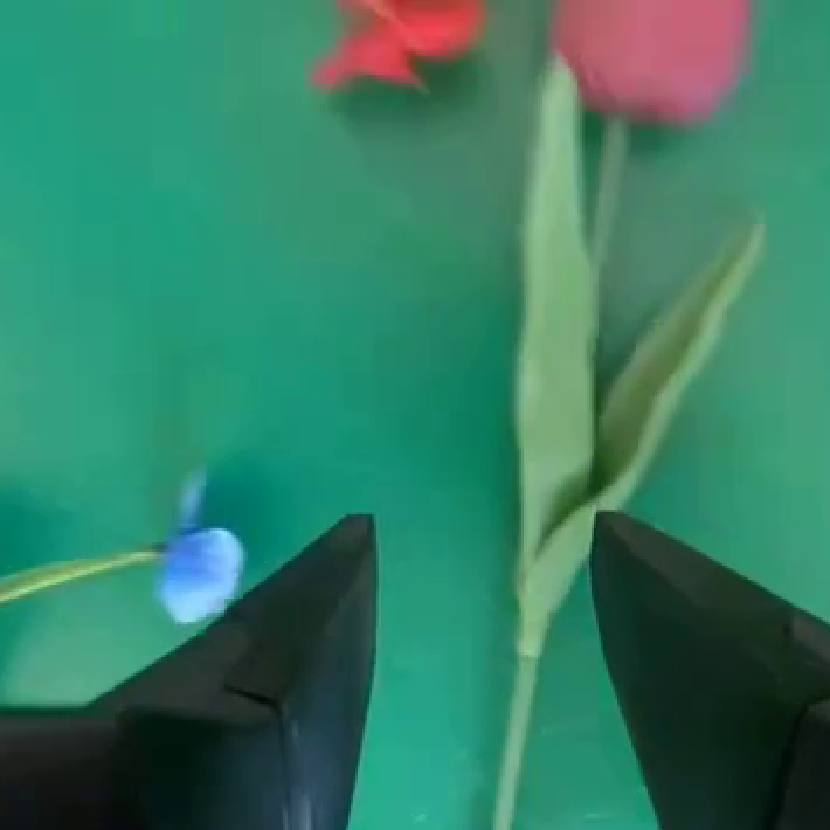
### Which half of a non-mirrored copy of this photo contains the small blue bloom located at [199, 569], left or right?
[A] left
[B] right
A

### Suppose the image is mirrored top-to-bottom; is the dark maroon bud located at [651, 47] then positioned lower in it than the small blue bloom located at [199, 569]?
[A] no
[B] yes
B

### Counting pixel rows from the top of the image, which of the small blue bloom located at [199, 569] or the dark maroon bud located at [651, 47] has the lower row index?
[A] the dark maroon bud
[B] the small blue bloom
A

### If the image is cropped to the columns between its right edge and the dark maroon bud located at [651, 47]'s center, is the small blue bloom located at [199, 569]'s center inside the crop?
[A] yes
[B] no
B

### Tapping the dark maroon bud located at [651, 47] on its left edge sends it which way, toward the centre or away from the centre of the image?
[A] away from the centre
[B] toward the centre
A

